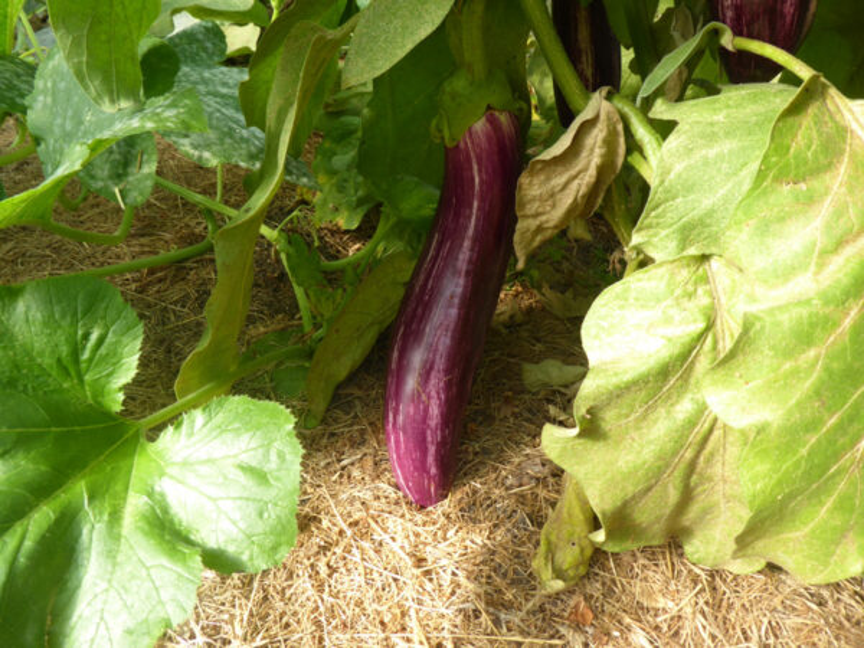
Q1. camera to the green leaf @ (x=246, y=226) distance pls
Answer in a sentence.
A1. That's 24.0 in.

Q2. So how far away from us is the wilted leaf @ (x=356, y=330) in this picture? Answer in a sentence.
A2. It's roughly 30.9 in from the lens.

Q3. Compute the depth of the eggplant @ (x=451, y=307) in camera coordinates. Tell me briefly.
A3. About 28.8 in from the camera.

